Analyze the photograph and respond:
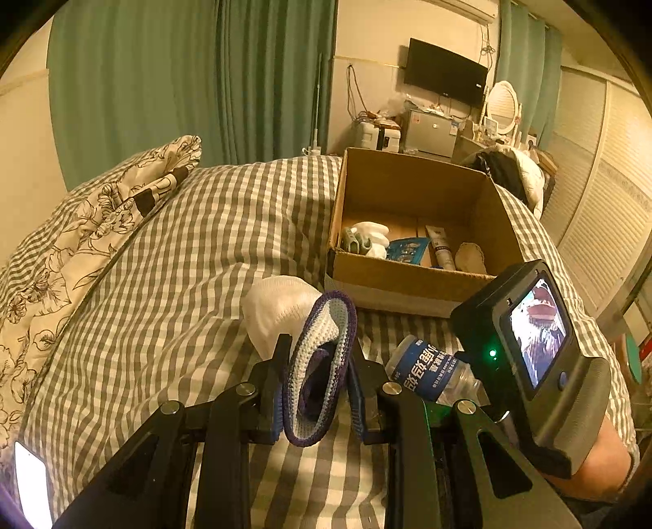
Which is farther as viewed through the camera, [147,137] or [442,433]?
[147,137]

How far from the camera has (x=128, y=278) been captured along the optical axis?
286 mm

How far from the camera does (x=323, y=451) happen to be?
13.0 centimetres

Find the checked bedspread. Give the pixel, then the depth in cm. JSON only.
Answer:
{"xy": [171, 269], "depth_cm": 28.8}

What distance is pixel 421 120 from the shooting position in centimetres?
137.0

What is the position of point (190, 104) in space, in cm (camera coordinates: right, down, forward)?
(-81.5, -113.5, 118.8)

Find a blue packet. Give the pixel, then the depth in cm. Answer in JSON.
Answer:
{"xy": [408, 248], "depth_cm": 30.3}

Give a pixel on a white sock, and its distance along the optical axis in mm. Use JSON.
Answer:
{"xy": [316, 358], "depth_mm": 89}

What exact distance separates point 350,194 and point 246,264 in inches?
7.52

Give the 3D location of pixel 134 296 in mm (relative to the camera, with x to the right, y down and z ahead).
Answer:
(-244, 24, 273)

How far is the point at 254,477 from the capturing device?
0.11m

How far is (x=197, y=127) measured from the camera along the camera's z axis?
54.28 inches

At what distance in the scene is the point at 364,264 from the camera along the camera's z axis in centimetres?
21.3

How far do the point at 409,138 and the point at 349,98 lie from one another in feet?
2.01

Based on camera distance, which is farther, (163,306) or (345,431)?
(163,306)

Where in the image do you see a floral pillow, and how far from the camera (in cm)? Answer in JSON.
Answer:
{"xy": [102, 228], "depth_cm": 27.4}

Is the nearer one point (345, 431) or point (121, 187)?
point (345, 431)

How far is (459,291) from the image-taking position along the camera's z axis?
0.22 m

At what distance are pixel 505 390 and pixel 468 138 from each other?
2.22 meters

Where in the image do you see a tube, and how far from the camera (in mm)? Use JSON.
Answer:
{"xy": [440, 248], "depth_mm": 326}

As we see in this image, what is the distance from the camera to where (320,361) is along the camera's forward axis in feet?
0.29

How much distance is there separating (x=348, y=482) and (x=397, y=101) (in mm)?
2214
